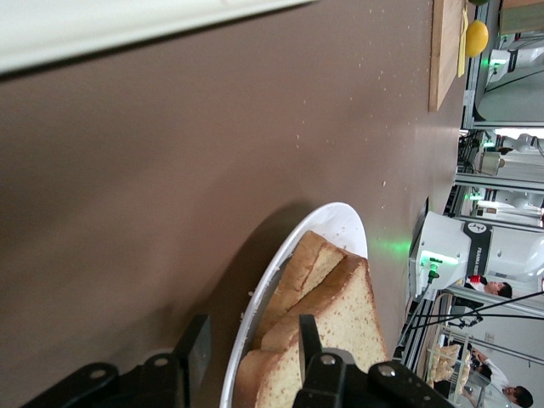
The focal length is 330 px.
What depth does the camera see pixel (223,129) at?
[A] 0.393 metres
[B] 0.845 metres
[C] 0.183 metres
[C]
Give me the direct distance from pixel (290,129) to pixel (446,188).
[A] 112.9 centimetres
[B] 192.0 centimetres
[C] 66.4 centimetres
[A]
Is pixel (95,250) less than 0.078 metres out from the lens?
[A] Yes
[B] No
[B]
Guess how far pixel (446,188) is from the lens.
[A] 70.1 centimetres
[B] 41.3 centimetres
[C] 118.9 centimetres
[C]
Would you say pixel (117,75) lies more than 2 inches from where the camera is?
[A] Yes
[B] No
[A]
